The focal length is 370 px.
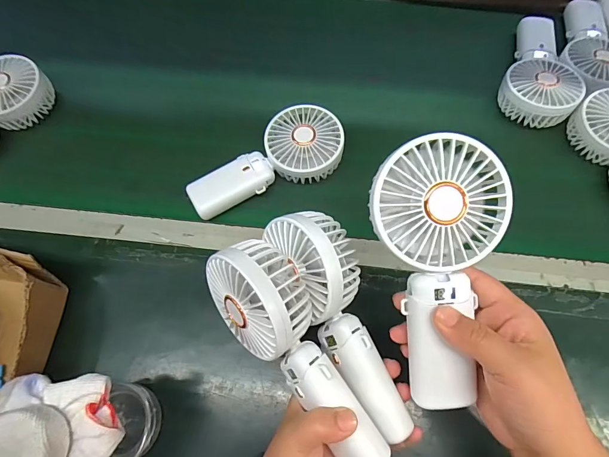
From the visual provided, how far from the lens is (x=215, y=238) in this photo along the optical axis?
15.71 inches

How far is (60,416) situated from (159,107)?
0.38m

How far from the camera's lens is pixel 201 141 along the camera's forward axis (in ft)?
1.49

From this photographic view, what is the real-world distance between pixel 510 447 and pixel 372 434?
0.298 ft

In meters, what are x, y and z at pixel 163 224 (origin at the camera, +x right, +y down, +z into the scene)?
(-0.158, -0.004, 0.414)

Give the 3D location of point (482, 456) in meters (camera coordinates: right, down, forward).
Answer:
(0.156, 0.200, 0.326)

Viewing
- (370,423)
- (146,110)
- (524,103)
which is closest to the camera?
(370,423)

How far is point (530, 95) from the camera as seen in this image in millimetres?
435

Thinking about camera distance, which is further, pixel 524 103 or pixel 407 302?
pixel 524 103

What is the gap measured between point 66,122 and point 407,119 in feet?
1.44

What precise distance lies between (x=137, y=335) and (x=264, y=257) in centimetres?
18.1

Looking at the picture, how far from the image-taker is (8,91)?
445mm

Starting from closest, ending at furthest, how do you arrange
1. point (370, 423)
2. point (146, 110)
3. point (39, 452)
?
1. point (39, 452)
2. point (370, 423)
3. point (146, 110)

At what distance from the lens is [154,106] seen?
1.584 ft

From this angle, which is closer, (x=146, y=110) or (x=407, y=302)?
(x=407, y=302)

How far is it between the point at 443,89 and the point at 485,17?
0.501 ft

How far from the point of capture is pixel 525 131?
1.529 feet

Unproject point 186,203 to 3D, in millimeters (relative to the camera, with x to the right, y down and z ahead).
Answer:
(-131, -28, 412)

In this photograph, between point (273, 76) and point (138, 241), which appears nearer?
point (138, 241)

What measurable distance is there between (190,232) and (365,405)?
25.2cm

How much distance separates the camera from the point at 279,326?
0.25 metres

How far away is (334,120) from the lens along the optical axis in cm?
42.2

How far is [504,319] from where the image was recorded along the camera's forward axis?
0.797 ft
